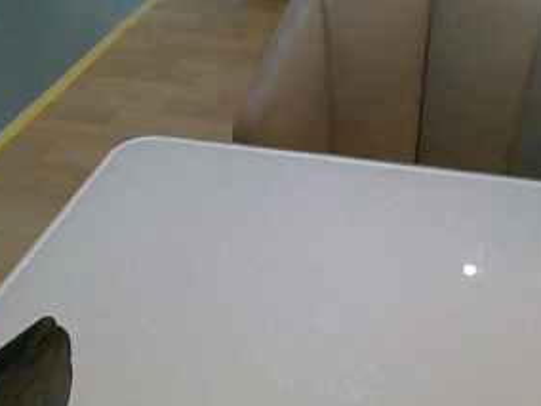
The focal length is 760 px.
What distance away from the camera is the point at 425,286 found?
65.5 centimetres

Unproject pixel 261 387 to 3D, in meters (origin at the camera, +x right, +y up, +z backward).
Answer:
(-0.006, -0.133, -0.553)

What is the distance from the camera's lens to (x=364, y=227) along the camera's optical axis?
74.3cm

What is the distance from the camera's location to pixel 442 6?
852mm

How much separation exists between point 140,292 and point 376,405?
22.3cm

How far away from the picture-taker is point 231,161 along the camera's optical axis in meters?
0.85

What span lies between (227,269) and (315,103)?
0.28m

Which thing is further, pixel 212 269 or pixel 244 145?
pixel 244 145

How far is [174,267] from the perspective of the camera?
673mm

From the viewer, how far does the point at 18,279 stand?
65.8 cm

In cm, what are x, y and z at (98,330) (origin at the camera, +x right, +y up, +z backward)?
(-13.4, -10.0, -60.3)

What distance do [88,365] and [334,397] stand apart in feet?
0.60

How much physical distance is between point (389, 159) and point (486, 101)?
0.13 metres

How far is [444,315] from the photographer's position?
24.47 inches

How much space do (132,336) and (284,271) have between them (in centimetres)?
14.6

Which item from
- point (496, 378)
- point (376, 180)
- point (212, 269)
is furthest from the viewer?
point (376, 180)

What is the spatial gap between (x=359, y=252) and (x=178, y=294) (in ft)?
0.57

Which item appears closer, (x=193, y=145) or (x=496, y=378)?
(x=496, y=378)

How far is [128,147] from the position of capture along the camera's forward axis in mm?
865

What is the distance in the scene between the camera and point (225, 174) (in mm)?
825

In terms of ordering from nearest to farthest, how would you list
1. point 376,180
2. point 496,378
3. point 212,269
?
point 496,378, point 212,269, point 376,180

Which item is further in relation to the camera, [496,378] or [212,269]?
[212,269]

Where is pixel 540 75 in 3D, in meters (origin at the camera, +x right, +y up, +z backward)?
(0.301, 0.142, -0.831)
